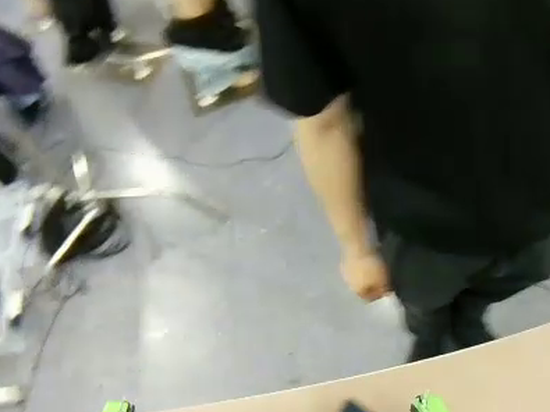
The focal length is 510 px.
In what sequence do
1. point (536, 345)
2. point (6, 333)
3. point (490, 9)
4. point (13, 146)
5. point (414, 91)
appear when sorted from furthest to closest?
point (13, 146) > point (6, 333) > point (536, 345) > point (414, 91) > point (490, 9)

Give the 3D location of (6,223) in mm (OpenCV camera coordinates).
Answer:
(-1238, 63, 2107)

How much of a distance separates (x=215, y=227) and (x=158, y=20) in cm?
143.0

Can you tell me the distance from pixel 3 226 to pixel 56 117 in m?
0.639

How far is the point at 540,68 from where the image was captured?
0.424 metres

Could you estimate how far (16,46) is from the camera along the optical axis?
7.045 feet

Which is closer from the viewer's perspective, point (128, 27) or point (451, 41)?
point (451, 41)

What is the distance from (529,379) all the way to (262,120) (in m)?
1.613

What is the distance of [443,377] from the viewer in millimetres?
538

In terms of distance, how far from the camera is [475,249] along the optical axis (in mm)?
633

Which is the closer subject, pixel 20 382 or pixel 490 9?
pixel 490 9

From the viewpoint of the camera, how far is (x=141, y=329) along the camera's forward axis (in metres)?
1.638

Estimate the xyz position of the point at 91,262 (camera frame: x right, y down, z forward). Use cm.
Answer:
(-70.4, 21.0, 184.3)

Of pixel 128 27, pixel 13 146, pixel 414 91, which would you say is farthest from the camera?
pixel 128 27

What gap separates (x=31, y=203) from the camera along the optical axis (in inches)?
77.54

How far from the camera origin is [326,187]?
64.6 cm

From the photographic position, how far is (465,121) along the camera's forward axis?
1.572ft

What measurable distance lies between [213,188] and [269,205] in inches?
9.53

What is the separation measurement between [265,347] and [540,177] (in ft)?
3.687

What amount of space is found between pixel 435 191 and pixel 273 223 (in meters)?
1.169

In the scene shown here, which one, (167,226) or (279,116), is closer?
(167,226)

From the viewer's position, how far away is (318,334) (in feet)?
4.832

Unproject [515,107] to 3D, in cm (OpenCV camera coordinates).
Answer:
(23.9, -10.0, 45.8)
